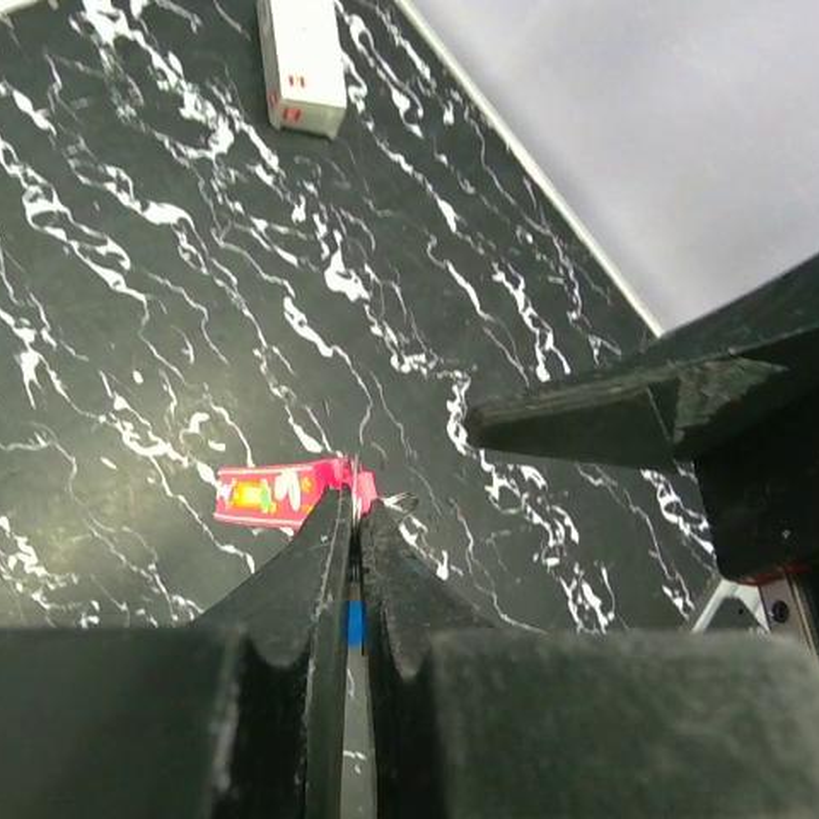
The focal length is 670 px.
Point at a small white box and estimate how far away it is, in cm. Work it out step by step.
Location: (301, 46)
Edge pixels: (265, 72), (342, 63)
Size in the image = √((342 − 265)² + (72 − 63)²) = 78 px
True size ≈ 6.0 cm
Depth = focal length × true size / size in the image = 670 × 6.0 / 78 = 51.5 cm
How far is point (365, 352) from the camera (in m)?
0.513
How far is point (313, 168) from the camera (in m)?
0.531
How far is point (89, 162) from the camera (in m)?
0.459
